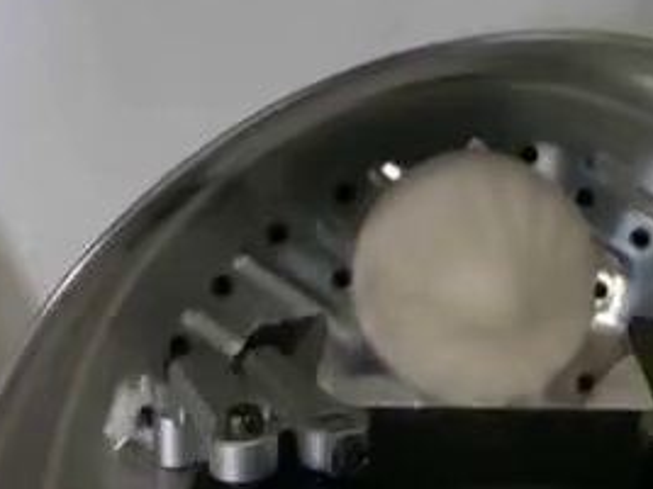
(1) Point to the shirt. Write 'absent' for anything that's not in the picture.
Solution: absent
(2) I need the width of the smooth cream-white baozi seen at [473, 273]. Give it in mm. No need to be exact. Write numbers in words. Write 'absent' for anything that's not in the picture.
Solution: seventy-four millimetres
